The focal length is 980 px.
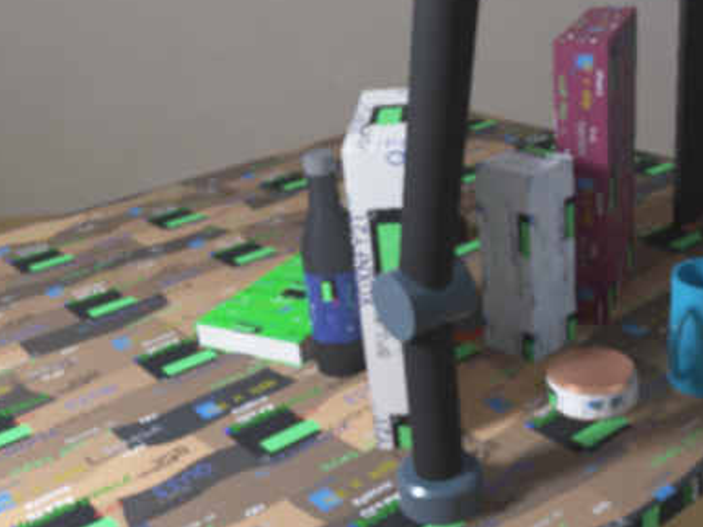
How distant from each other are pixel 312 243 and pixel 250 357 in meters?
0.18

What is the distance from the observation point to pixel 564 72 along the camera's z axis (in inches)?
37.43

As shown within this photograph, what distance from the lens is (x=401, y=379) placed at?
0.85 m

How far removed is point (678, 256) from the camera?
1.19 m

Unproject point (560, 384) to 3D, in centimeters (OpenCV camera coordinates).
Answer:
(19.2, 11.2, 88.6)

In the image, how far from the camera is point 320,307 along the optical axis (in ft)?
3.22

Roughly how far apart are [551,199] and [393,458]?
0.960 ft

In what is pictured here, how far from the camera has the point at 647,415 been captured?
2.887ft

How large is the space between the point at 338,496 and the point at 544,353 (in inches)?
11.35

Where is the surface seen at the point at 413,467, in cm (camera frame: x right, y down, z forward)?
(5.1, 16.6, 79.0)

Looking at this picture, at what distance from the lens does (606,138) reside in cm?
96.0

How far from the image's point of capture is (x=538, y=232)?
0.94 meters

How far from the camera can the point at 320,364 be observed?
101.8cm
